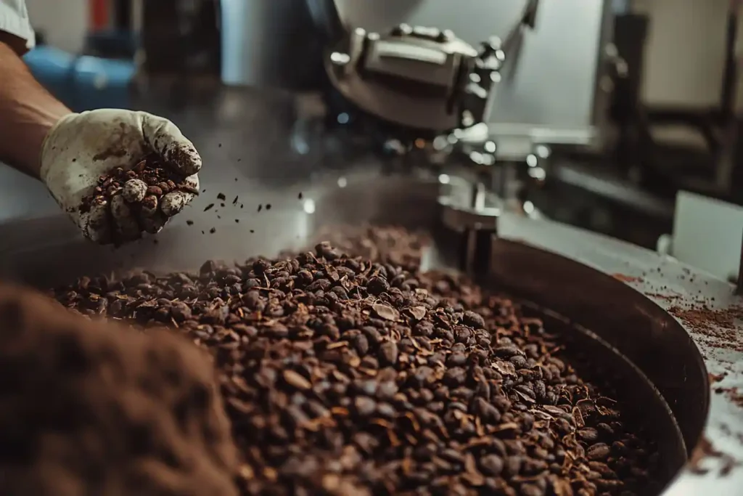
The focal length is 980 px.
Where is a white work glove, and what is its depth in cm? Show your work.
Location: (107, 153)
Opposite edges: (41, 163), (197, 176)
Size in pixels = √((197 − 41)² + (176 − 163)²) = 157 px
Real size ≈ 12.0 cm
Distance from the camera = focal length × real size / size in pixels = 980 × 12.0 / 157 = 74.9 cm
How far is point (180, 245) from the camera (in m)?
0.847
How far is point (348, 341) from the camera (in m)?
0.674
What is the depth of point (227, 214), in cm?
83.2
